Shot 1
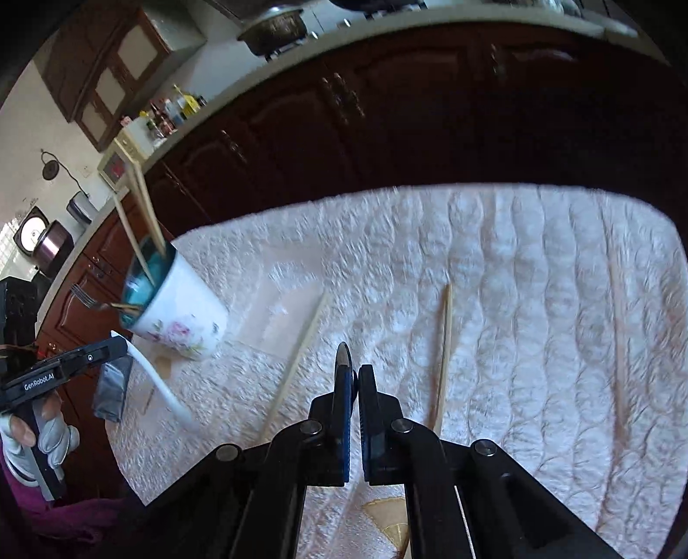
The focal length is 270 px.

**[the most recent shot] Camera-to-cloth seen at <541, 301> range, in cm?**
That's 17.0 centimetres.

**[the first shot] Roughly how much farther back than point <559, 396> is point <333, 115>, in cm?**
Point <333, 115> is 53.4 centimetres farther back.

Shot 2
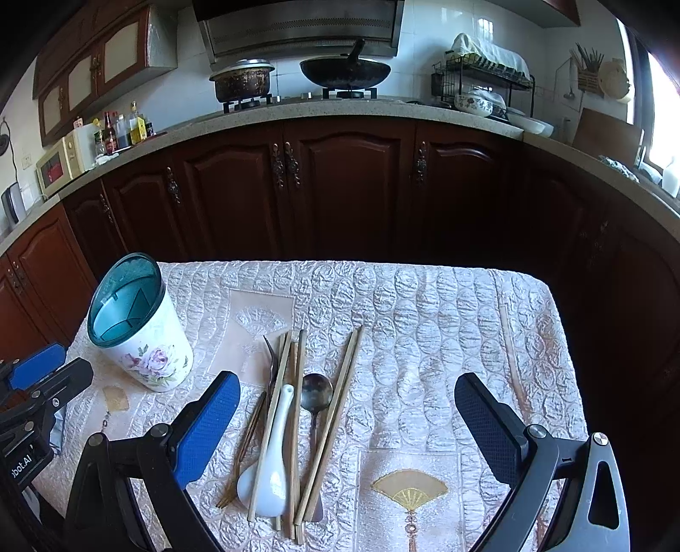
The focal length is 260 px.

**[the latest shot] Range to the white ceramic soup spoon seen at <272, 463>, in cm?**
Its depth is about 20.7 centimetres.

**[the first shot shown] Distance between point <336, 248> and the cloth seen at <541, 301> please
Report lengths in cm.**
I'd say 20.2 centimetres.

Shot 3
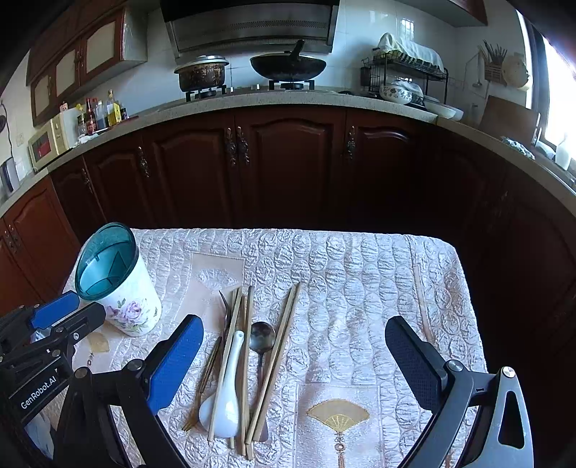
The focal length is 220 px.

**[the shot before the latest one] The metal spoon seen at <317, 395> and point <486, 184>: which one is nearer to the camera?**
The metal spoon seen at <317, 395>, I think.

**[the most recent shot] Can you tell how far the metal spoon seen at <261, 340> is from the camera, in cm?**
Depth: 27.2 centimetres.

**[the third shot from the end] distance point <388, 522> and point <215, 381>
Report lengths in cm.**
23.5 centimetres

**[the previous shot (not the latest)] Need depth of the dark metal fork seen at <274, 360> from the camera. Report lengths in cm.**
The camera is 30.7 centimetres from the dark metal fork seen at <274, 360>.

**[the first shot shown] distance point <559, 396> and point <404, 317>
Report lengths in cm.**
My estimate is 14.6 centimetres.

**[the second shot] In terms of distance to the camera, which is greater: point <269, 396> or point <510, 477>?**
Point <269, 396>.

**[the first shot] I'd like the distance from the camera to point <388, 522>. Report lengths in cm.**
The camera is 12.3 centimetres from point <388, 522>.

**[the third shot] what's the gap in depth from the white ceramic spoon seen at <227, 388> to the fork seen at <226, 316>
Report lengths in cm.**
Around 8.4 centimetres, I think.

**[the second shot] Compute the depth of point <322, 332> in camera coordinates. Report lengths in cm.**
33.3 centimetres or so.

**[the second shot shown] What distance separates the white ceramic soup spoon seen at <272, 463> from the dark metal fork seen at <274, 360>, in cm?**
About 12.9 centimetres.

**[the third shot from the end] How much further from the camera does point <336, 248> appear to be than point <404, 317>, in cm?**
About 5.3 centimetres.

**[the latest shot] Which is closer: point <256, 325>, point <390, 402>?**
Point <390, 402>.

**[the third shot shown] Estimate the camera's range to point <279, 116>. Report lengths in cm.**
It's roughly 66.3 centimetres from the lens.

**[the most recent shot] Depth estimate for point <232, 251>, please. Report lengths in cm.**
Roughly 36.3 centimetres from the viewpoint.

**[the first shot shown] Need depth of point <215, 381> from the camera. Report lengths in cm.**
Roughly 26.8 centimetres.

